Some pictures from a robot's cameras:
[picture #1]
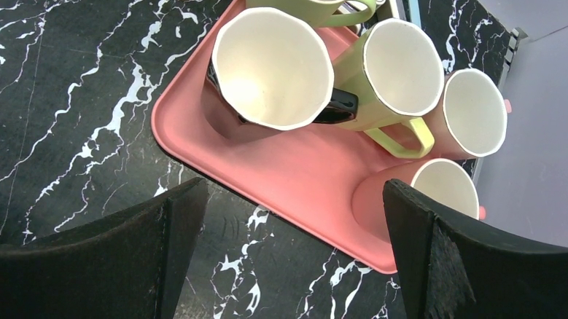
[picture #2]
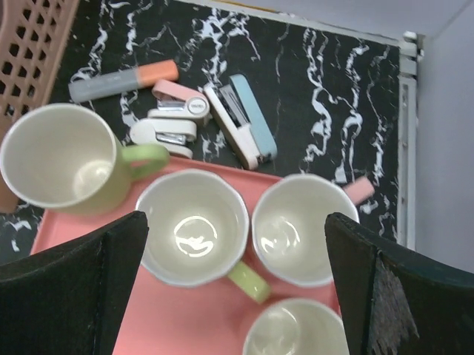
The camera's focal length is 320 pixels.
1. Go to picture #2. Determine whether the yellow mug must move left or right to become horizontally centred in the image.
Right.
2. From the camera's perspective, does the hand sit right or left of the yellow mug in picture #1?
Left.
